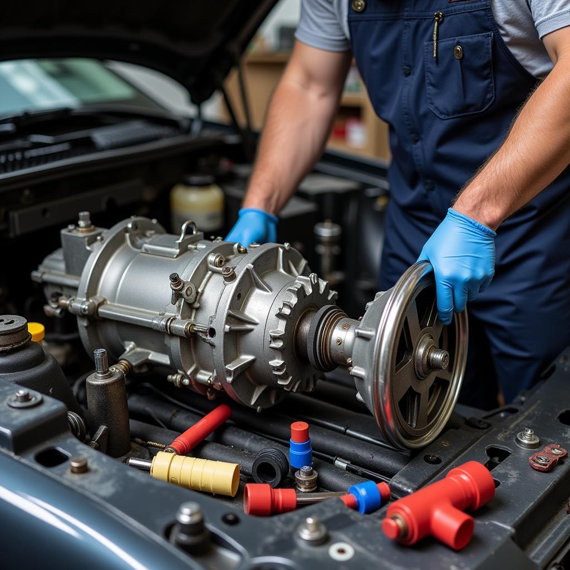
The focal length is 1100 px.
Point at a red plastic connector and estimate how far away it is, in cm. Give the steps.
Position in the image: (441, 507)
Edges: (387, 536), (492, 479)
Size in pixels = sqrt((492 - 387)^2 + (536 - 479)^2) = 119 px
True size ≈ 13.9 cm
Depth = focal length * true size / size in pixels = 1100 * 13.9 / 119 = 128.5 cm
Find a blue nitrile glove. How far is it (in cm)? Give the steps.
Position in the image: (460, 261)
Edges: (448, 323), (465, 215)
Size in pixels = sqrt((465 - 448)^2 + (323 - 215)^2) = 109 px
True size ≈ 15.4 cm
Depth = focal length * true size / size in pixels = 1100 * 15.4 / 109 = 155.4 cm
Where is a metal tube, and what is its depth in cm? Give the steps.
Position in the image: (108, 404)
Edges: (98, 349), (118, 456)
Size in pixels = sqrt((118 - 98)^2 + (456 - 349)^2) = 109 px
True size ≈ 15.1 cm
Depth = focal length * true size / size in pixels = 1100 * 15.1 / 109 = 152.4 cm
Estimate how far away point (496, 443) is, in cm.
150.9
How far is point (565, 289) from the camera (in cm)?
187.1
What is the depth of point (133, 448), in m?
1.59
